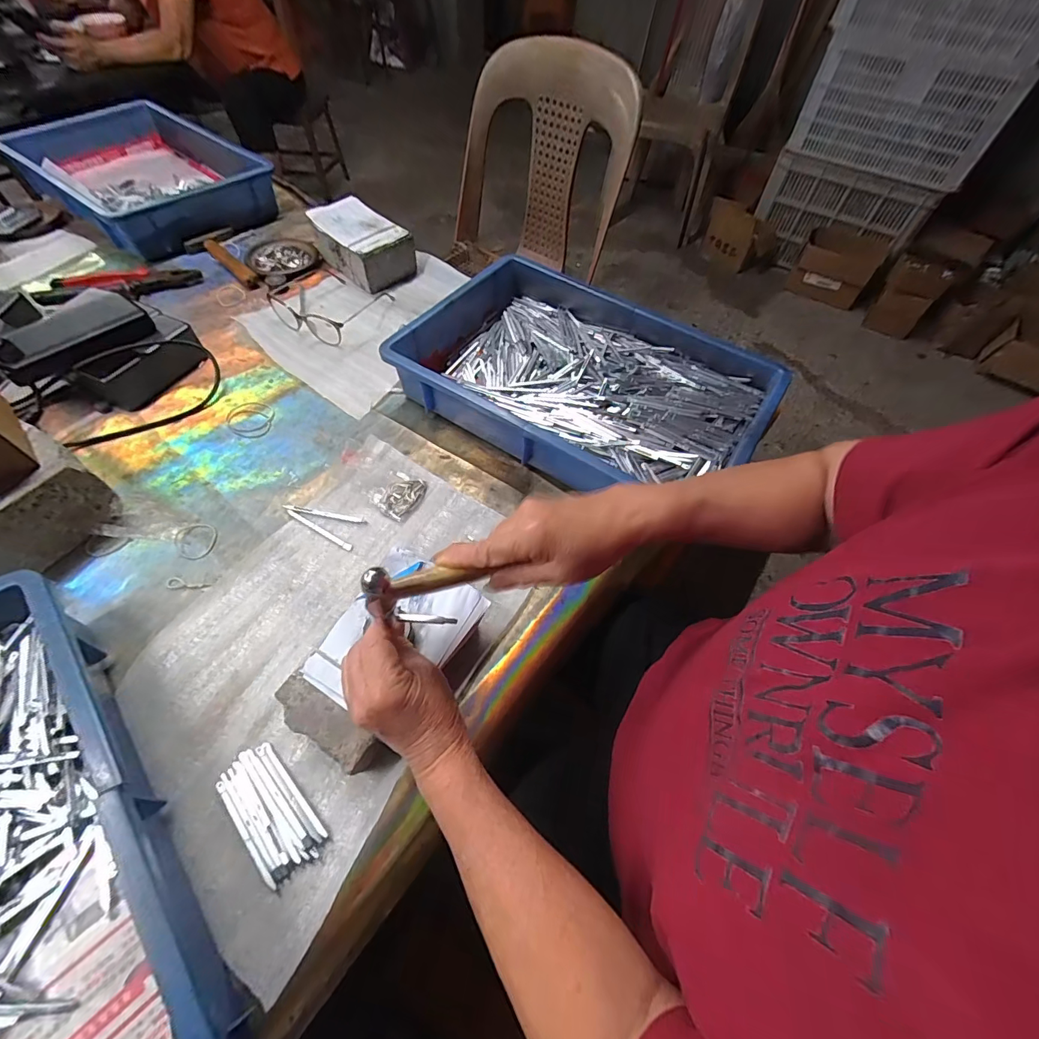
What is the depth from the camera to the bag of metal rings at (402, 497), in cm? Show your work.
Edge pixels: (421, 479), (385, 517)
True size parallel to the image plane: about 6.0 cm
Size in the image = sqrt((421 - 385)^2 + (517 - 479)^2) = 52 px
Focal length: about 440 px
Distance from the camera = focal length * true size / size in the image = 440 * 6.0 / 52 = 50.8 cm
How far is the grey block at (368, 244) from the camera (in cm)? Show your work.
Edge pixels: (348, 196), (385, 290)
True size parallel to the image plane: about 16.8 cm
Size in the image = sqrt((385 - 348)^2 + (290 - 196)^2) = 101 px
Distance from the camera = focal length * true size / size in the image = 440 * 16.8 / 101 = 73.2 cm
